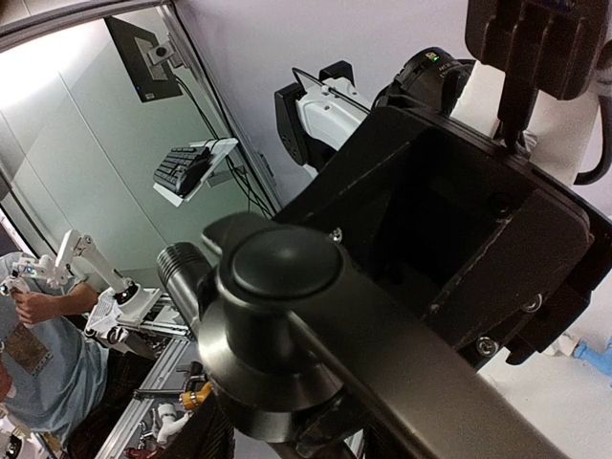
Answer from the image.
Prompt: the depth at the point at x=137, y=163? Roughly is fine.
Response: around 1.54 meters

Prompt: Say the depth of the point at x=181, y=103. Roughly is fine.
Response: around 1.25 meters

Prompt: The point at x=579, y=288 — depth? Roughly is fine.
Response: around 0.07 meters

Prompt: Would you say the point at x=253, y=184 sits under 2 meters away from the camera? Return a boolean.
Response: true

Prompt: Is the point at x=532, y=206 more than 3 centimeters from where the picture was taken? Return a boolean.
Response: true

